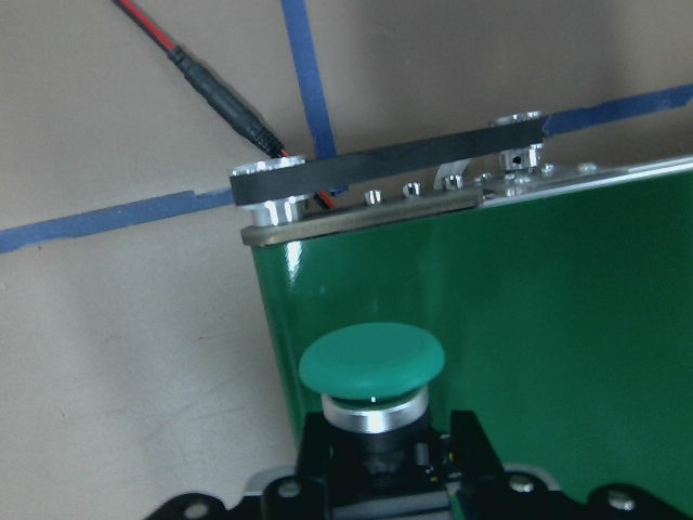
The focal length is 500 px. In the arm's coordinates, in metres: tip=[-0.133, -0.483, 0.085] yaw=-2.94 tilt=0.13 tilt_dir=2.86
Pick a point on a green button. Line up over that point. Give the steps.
Green button: pixel (364, 362)
Going straight down, the gripper lands at: (388, 442)
Gap right in the picture: about -0.009 m
Gap up in the picture: about 0.031 m
Picture right, in the arm's axes = (cos(yaw), sin(yaw)) = (cos(-2.94), sin(-2.94)) = (-0.980, -0.200)
Picture up, in the arm's axes = (-sin(yaw), cos(yaw)) = (0.200, -0.980)
Move = gap right * picture right + gap up * picture up = -0.009 * (-0.980, -0.200) + 0.031 * (0.200, -0.980) = (0.015, -0.029) m
New position = tip + move = (-0.133, -0.483) + (0.015, -0.029) = (-0.118, -0.512) m
Length of the move = sqrt(0.015^2 + (-0.029)^2) = 0.033 m
Lined up already (within 0.02 m)? 0.033 >= 0.02, so no
